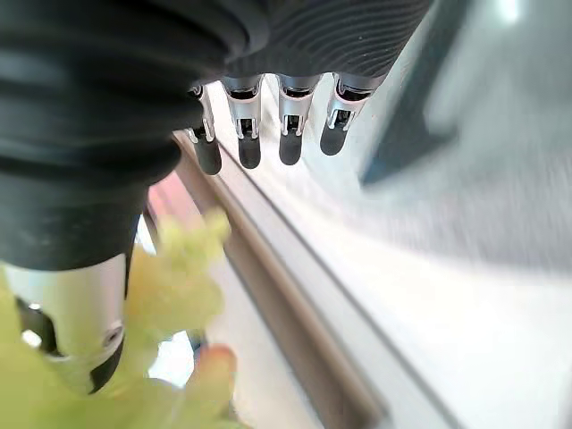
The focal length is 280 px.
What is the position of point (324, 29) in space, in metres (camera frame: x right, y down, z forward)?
(0.011, -0.043, 0.061)

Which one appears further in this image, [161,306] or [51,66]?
[161,306]

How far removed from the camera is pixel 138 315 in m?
0.096

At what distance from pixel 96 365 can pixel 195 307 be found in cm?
4.1

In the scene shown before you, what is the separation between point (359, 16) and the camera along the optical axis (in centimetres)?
6.0

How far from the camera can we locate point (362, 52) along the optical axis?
0.226 feet

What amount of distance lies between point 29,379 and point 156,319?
0.058 m

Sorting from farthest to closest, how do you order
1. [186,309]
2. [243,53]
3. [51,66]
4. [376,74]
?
[186,309] → [376,74] → [243,53] → [51,66]

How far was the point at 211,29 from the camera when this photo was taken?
0.153 ft

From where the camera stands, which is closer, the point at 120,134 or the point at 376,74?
the point at 120,134

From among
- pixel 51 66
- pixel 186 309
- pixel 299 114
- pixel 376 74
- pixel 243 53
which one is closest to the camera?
pixel 51 66

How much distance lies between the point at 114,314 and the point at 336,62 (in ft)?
0.269

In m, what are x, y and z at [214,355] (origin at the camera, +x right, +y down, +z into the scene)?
(-0.023, 0.050, 0.112)

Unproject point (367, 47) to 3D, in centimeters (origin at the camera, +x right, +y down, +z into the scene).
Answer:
(2.3, -4.3, 6.8)

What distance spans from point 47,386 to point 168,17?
0.435 ft

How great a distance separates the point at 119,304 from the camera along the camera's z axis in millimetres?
66

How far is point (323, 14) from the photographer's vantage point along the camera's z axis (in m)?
0.062

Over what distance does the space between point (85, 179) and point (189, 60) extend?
0.98 inches

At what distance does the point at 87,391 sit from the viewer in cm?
7.7

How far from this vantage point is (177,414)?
11.2 centimetres

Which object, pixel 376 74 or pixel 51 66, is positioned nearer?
pixel 51 66

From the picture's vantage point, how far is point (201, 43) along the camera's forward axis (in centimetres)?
4.6
